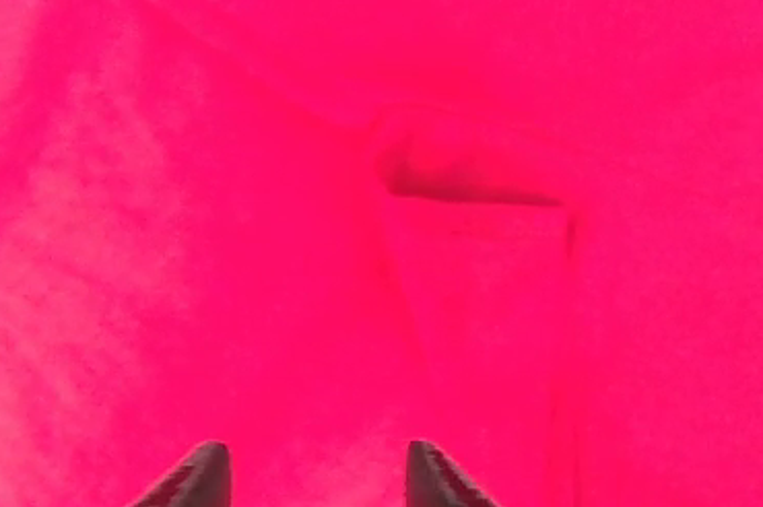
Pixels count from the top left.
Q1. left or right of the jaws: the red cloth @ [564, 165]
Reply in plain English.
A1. Relative to the gripper, the red cloth is on the right.

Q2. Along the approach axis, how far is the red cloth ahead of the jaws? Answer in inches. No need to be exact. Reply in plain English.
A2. The red cloth lies ahead of the gripper tips, along the gripper axis, by 3 in.

